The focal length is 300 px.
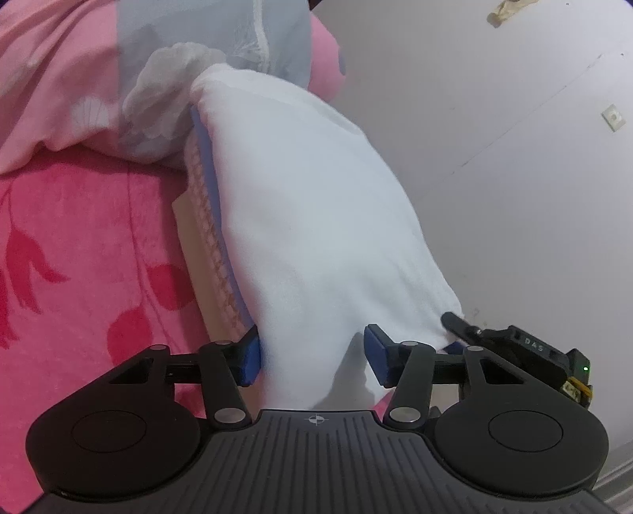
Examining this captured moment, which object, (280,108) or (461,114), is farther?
(461,114)

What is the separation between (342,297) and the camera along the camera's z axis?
166mm

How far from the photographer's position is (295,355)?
0.14 metres

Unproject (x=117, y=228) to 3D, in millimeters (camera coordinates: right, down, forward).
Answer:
(-195, -32, 239)

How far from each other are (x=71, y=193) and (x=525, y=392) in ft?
1.15

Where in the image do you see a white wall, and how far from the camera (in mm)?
(494, 138), 889 mm

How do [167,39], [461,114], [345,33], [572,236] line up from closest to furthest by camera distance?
[167,39]
[572,236]
[461,114]
[345,33]

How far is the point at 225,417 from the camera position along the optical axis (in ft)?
0.20

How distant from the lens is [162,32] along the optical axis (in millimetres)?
193

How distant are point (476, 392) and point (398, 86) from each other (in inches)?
51.68

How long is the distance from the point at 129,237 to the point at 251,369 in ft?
0.71

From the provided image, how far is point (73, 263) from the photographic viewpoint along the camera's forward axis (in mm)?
191

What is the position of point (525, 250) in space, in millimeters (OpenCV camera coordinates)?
(745, -38, 877)

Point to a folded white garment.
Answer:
(308,205)

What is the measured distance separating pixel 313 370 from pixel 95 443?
0.11 m

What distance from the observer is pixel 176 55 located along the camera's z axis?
21.2 centimetres

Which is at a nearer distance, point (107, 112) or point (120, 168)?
point (107, 112)

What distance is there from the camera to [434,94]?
99.3cm

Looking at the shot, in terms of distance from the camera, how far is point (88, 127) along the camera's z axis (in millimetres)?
200

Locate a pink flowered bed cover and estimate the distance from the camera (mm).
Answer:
(87, 245), 208 mm
